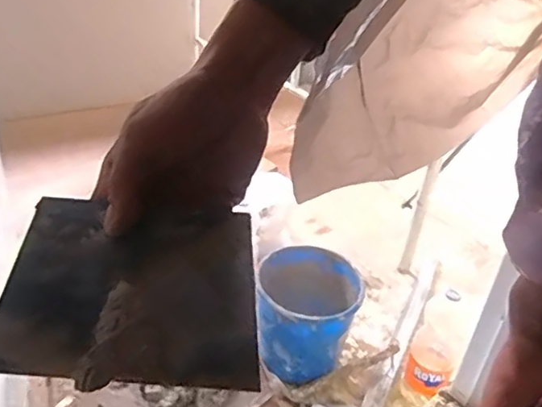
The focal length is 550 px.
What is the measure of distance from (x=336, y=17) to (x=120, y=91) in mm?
2247

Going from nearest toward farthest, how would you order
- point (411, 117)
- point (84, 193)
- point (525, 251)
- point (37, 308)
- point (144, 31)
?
point (37, 308)
point (525, 251)
point (411, 117)
point (84, 193)
point (144, 31)

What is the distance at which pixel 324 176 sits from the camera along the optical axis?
25.31 inches

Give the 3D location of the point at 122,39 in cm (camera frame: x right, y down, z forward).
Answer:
(-64.6, -71.8, 240.5)

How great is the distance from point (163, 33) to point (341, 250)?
4.359 ft

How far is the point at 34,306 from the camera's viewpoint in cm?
30.4

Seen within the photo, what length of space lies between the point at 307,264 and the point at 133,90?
1.466 m

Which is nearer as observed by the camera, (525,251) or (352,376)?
(525,251)

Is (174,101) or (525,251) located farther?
(525,251)

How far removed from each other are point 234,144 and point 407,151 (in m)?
0.320

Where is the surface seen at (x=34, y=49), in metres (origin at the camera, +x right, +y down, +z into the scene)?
(-0.922, -0.600, 2.152)

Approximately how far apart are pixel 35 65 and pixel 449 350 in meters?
1.836

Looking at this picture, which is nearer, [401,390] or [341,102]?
[341,102]

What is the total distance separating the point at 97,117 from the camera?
2.421 metres

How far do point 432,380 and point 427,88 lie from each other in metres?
0.882

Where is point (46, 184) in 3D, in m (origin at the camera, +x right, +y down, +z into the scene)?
(-0.849, -0.074, 2.100)

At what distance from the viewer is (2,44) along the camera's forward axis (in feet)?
6.677

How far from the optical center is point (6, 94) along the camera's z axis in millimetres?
2118

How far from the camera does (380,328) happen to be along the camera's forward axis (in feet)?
5.016

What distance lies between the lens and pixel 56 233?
0.317 meters

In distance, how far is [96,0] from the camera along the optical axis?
2268 millimetres

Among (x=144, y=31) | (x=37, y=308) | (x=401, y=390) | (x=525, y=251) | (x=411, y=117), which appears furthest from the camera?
(x=144, y=31)

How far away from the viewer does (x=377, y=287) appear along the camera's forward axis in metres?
1.681
